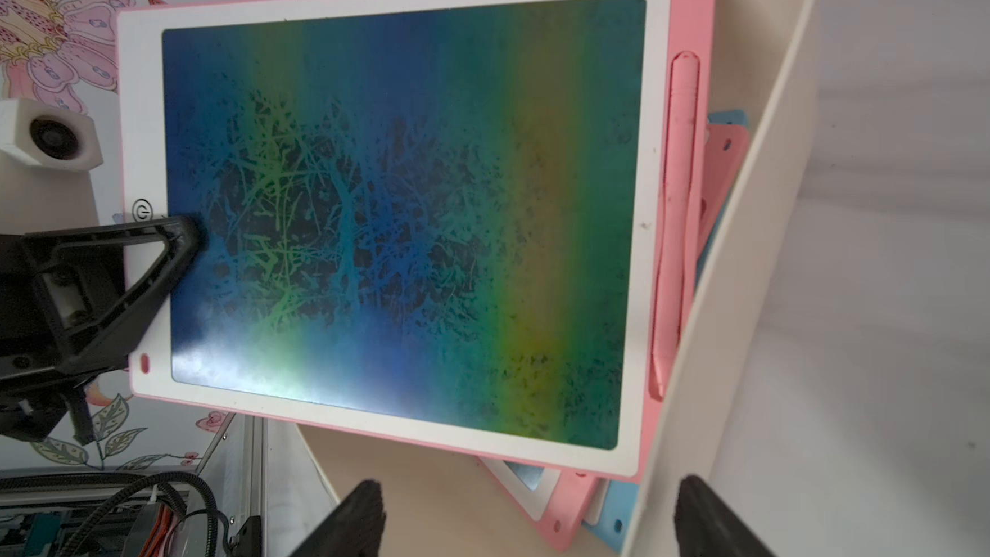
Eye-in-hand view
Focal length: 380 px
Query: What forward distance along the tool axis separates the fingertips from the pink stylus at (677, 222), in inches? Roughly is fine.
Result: The pink stylus at (677, 222): 3in.
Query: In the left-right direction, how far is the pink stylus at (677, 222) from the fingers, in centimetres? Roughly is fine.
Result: It's 5cm right.
